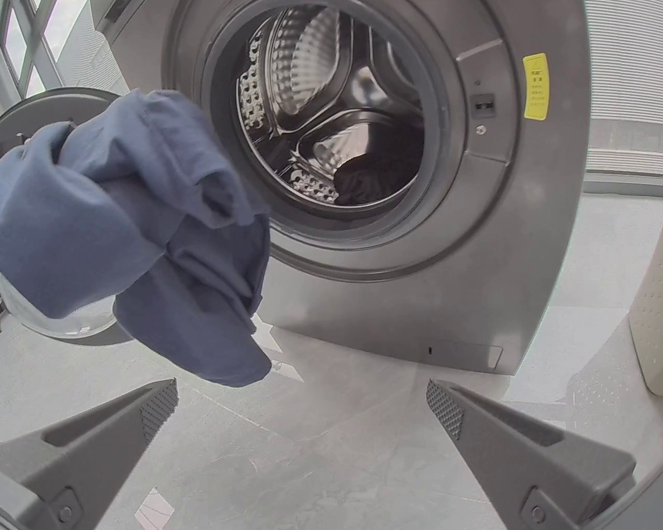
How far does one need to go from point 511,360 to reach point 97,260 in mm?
545

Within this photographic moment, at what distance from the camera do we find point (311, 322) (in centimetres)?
58.9

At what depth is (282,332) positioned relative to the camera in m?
0.693

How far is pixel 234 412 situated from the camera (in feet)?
1.757

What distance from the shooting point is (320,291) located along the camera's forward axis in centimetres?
49.0

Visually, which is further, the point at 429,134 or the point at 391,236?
the point at 391,236

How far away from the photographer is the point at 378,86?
45.3cm

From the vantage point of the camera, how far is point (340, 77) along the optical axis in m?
0.466

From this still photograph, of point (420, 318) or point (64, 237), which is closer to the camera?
point (64, 237)

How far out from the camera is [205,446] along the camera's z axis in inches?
18.85

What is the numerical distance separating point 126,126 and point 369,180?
406 mm

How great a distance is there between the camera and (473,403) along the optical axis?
8.1 centimetres

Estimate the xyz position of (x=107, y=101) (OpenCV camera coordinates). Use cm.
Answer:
(-30.5, -22.6, 25.3)

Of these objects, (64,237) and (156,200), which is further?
(156,200)

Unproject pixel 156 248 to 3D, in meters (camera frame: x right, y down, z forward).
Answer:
(-0.097, -0.008, 0.130)

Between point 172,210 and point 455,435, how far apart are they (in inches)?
6.84

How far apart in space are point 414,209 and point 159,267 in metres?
0.266

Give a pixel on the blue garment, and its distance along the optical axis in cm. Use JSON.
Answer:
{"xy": [130, 223], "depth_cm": 11.4}

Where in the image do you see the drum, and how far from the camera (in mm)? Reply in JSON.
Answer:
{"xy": [356, 162], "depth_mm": 533}
